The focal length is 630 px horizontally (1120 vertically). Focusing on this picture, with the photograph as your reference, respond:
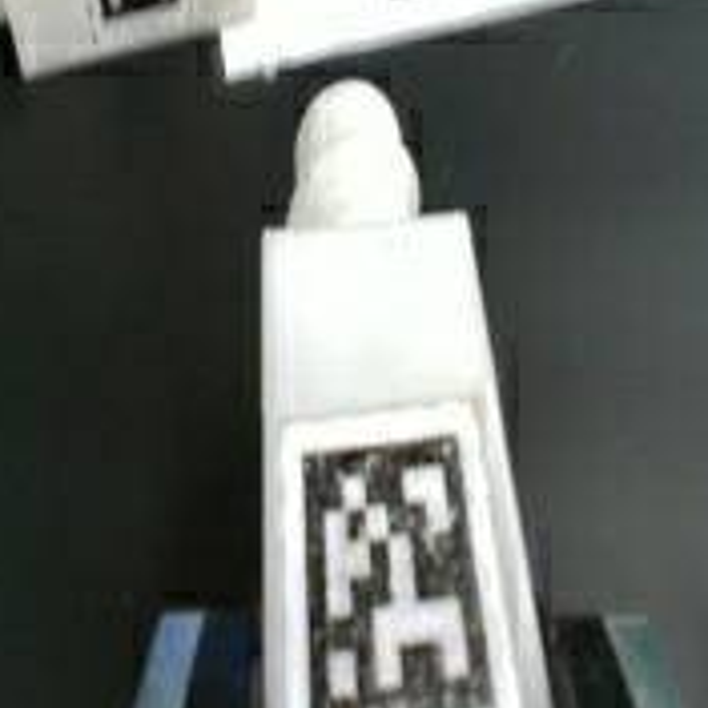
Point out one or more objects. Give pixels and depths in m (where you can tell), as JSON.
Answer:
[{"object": "black table", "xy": [70, 368], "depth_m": 0.140}, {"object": "white leg", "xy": [384, 347]}]

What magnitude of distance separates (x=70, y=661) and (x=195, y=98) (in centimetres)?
8.8

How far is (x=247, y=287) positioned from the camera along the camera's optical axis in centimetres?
15.1

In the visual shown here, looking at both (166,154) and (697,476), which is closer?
(697,476)

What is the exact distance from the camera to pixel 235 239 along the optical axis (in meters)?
0.155

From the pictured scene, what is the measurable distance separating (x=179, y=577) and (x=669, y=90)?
0.514 ft

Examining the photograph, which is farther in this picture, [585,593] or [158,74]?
[158,74]

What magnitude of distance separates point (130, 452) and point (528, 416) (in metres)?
0.087

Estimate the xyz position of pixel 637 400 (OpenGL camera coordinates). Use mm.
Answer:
(66, -6, -148)

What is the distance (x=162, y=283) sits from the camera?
14.9cm

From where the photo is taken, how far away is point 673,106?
183mm

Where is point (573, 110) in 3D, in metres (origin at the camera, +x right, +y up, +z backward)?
(0.063, 0.039, -0.180)

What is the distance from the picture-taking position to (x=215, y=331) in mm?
146

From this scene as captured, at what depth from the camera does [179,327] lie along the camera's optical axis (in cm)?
14.5

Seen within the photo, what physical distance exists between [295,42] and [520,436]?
90 mm

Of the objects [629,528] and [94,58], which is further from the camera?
[94,58]

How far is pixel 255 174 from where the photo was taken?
0.163 metres

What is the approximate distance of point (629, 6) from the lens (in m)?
0.199
